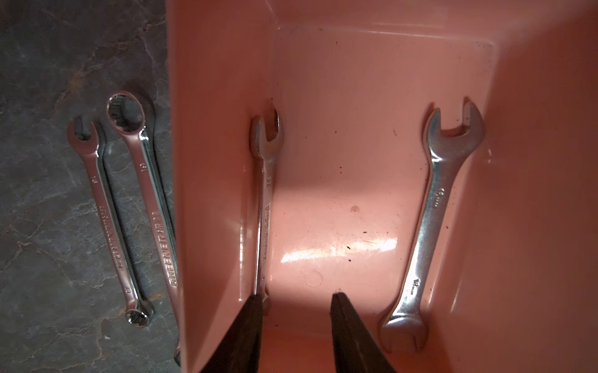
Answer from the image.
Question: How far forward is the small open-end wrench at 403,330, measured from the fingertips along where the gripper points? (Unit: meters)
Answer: 0.033 m

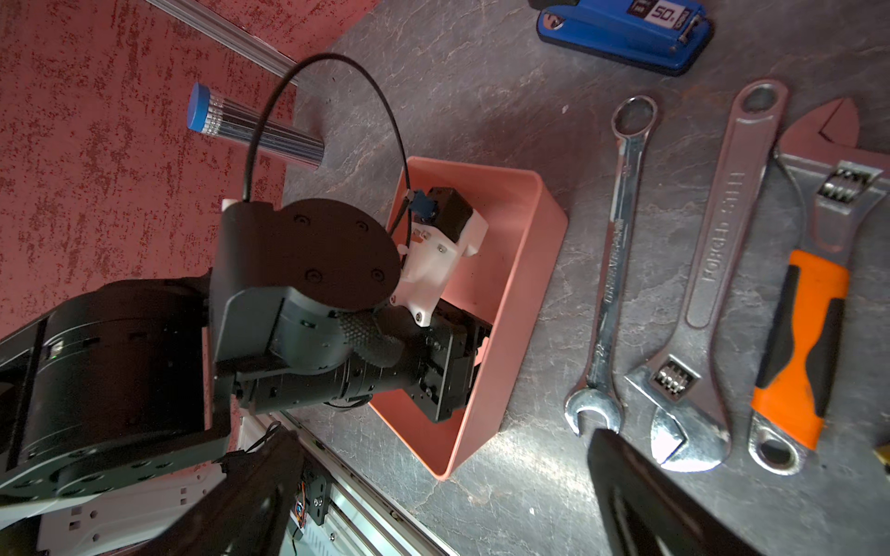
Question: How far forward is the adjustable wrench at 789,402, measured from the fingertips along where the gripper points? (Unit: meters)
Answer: 0.067 m

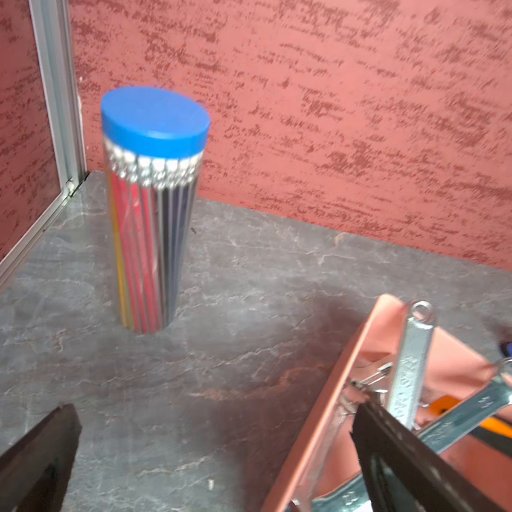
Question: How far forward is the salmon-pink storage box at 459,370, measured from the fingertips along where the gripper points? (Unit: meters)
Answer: 0.136 m

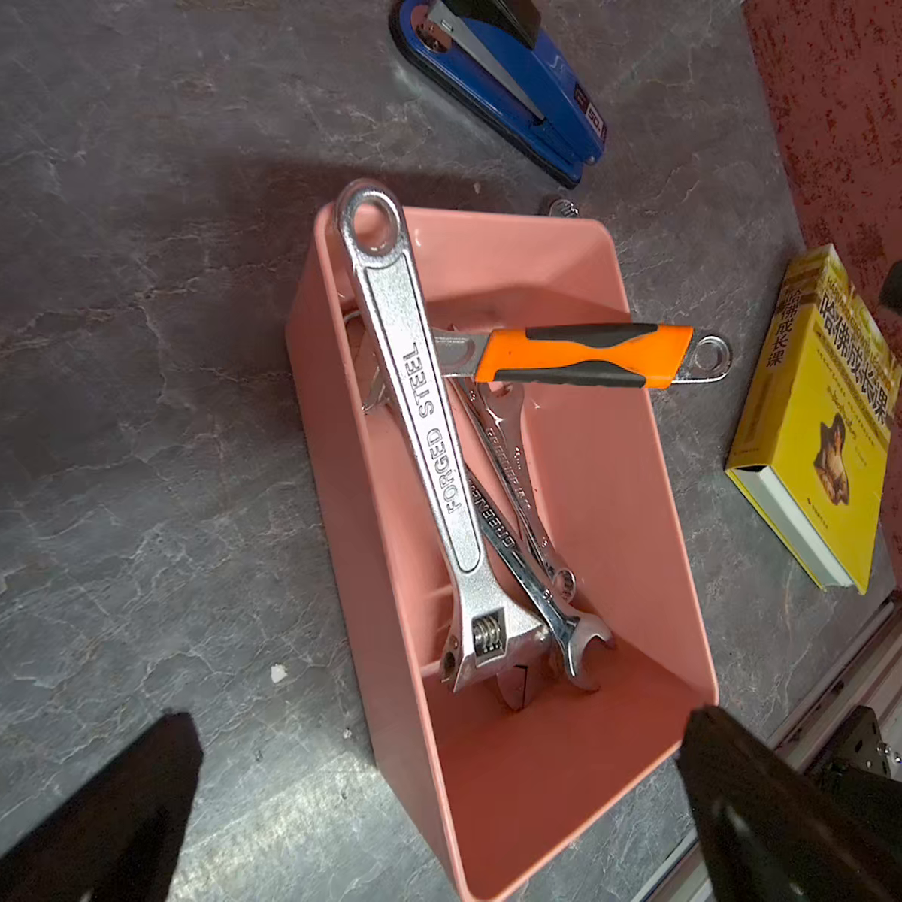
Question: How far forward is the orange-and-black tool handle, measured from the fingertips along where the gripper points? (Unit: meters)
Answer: 0.167 m

